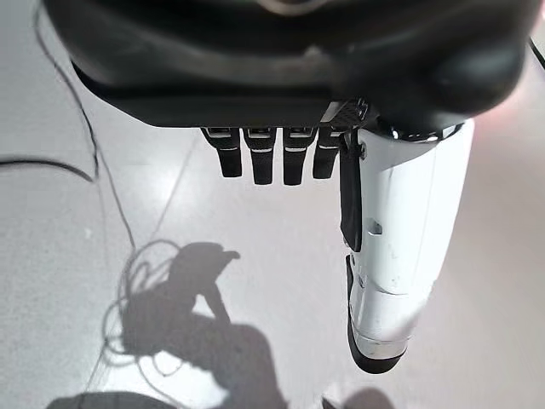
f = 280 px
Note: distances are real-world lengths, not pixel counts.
[INFO] distance from the point at (x=286, y=220) to the point at (x=156, y=392): 15.6 in.
[INFO] the point at (x=494, y=181) depth (from camera): 34.5 in.
[INFO] the point at (x=240, y=393) camera range: 19.0 in.
